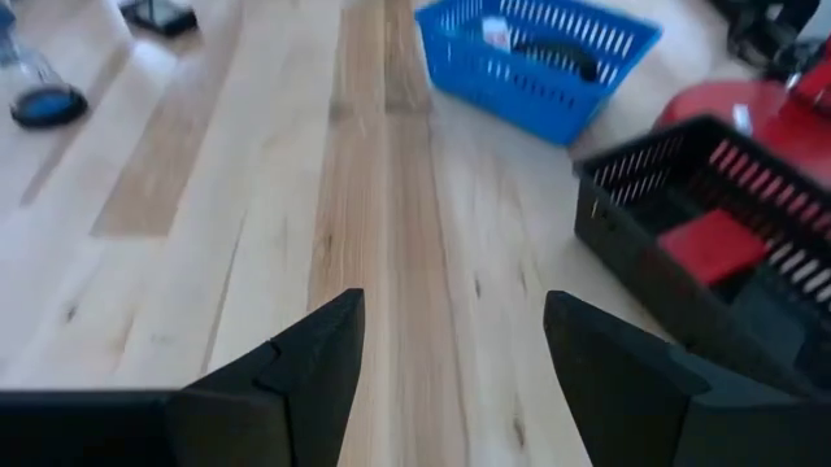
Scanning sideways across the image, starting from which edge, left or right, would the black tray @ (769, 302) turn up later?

left

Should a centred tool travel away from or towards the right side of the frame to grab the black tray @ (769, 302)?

towards

